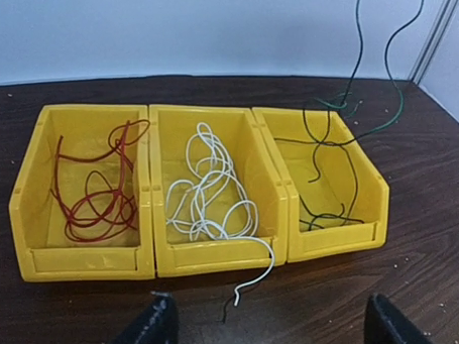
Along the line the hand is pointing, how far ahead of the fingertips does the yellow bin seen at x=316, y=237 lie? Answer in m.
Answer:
0.188m
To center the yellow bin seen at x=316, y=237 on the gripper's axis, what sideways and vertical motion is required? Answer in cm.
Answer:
right by 4.4cm and down by 13.4cm
